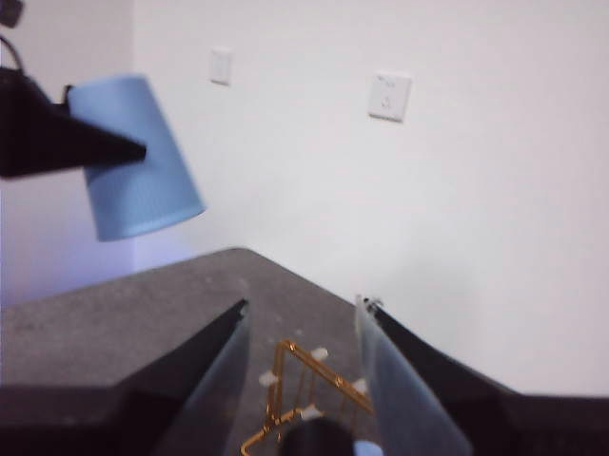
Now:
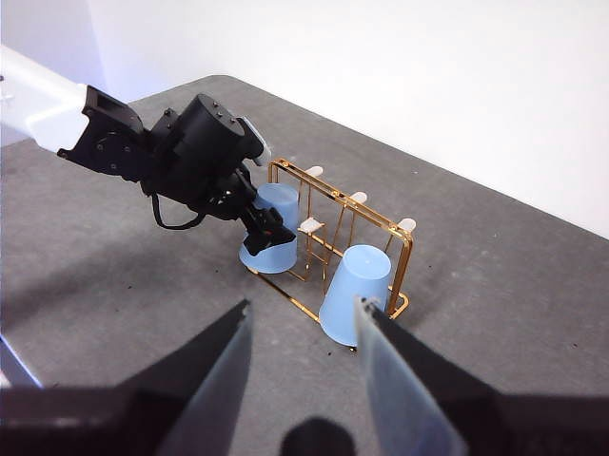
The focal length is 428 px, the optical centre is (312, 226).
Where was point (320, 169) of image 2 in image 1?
[325, 352]
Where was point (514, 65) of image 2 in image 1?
[506, 266]
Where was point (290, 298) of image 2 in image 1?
out of view
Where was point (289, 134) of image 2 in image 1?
[298, 308]
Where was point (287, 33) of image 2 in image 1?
[304, 220]
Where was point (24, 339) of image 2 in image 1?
out of view
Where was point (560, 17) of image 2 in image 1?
[543, 231]
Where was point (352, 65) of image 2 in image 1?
[360, 250]
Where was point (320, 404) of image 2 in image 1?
out of view
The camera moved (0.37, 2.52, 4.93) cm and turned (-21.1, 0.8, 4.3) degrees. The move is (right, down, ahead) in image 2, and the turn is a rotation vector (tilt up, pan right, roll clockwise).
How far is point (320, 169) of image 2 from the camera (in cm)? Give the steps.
In image 1: (325, 352)
Lens distortion: small
Corrected for the turn = (325, 352) rotated by (21.1, -0.8, -4.3) degrees = (322, 190)
Shift in y = 190 - 169 = 21 px
Pixels from centre = 190 - 226 = -36 px
Depth = (focal length · move down - pixels from centre · move ahead) / shift = (428 · 2.52 - (-36) · 4.93) / 21 = (1078.56 - (-177.48)) / 21 = 1256.04 / 21 = 59.8 cm
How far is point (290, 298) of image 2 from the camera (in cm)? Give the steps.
In image 1: out of view, so can't triangulate
Depth ≈ 61.4 cm
